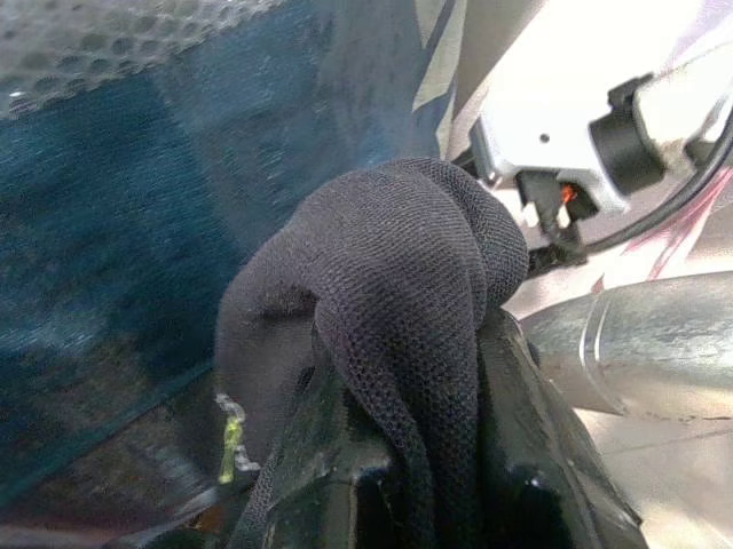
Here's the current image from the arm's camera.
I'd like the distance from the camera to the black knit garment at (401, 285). 6.4 cm
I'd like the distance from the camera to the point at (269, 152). 22.9 cm
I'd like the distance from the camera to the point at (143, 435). 29.7 cm
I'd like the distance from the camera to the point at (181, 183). 20.3 cm
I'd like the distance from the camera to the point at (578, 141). 22.7 cm
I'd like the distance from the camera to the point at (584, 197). 23.8 cm
